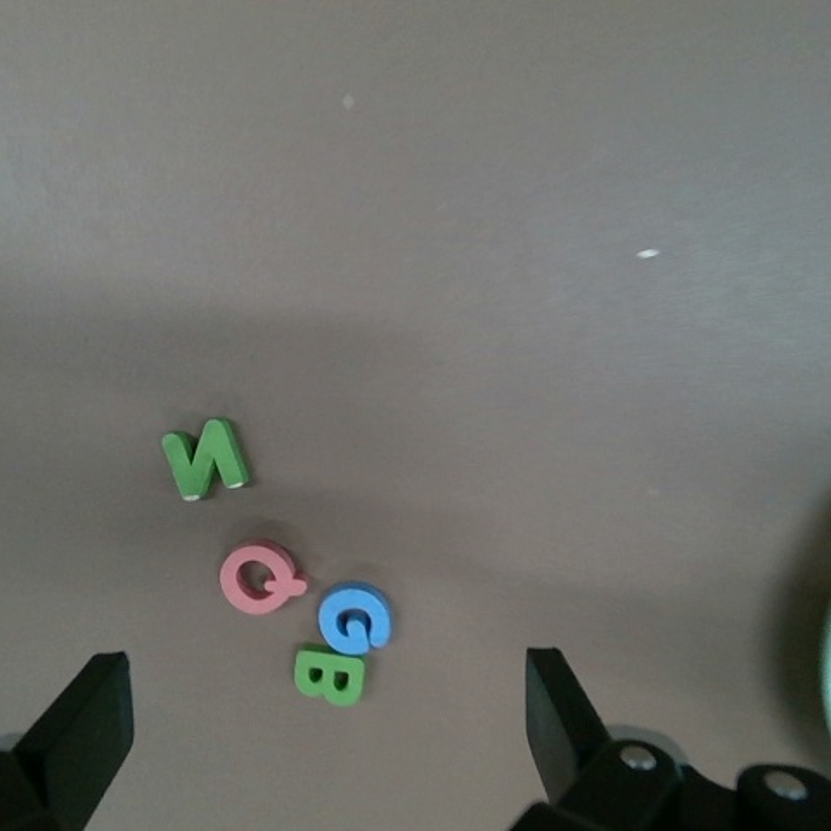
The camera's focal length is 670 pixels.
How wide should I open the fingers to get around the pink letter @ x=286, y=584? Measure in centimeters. 3.6 cm
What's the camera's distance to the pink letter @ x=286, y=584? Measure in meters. 0.298 m
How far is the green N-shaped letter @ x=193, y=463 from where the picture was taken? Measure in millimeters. 294 mm
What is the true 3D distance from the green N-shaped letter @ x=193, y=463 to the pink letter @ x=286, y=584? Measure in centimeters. 6.8 cm
